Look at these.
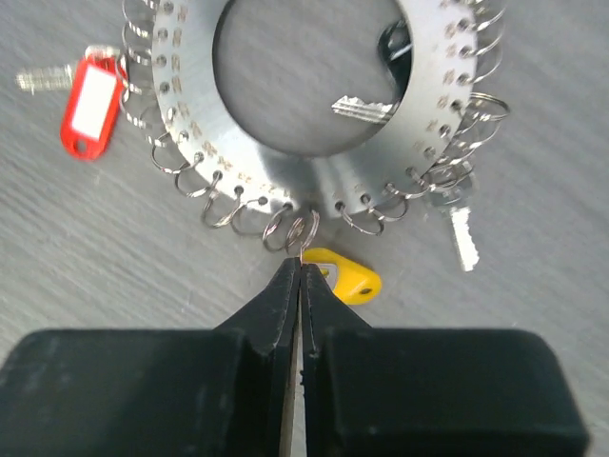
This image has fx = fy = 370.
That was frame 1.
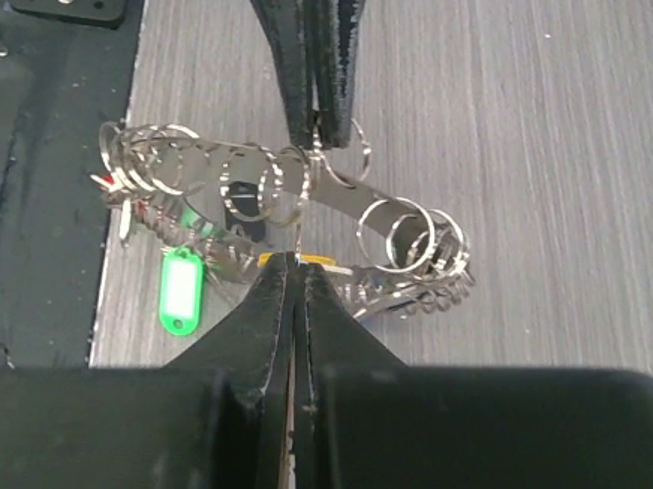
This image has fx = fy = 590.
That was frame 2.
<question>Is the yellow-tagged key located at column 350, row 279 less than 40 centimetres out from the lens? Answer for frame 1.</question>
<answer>Yes</answer>
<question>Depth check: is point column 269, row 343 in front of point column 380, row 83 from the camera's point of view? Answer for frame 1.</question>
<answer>Yes</answer>
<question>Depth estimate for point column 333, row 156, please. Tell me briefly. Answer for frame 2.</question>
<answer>It's roughly 36.5 centimetres from the lens.</answer>
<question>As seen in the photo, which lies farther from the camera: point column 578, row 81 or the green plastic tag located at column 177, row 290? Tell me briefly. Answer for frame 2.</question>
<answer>It would be point column 578, row 81.</answer>
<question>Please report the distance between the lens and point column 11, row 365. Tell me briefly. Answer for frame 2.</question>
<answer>The camera is 29.8 centimetres from point column 11, row 365.</answer>
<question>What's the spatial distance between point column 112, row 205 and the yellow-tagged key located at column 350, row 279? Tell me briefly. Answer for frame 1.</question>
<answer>I'd say 11.7 centimetres.</answer>
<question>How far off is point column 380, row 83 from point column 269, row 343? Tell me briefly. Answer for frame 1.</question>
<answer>Close to 13.4 centimetres.</answer>
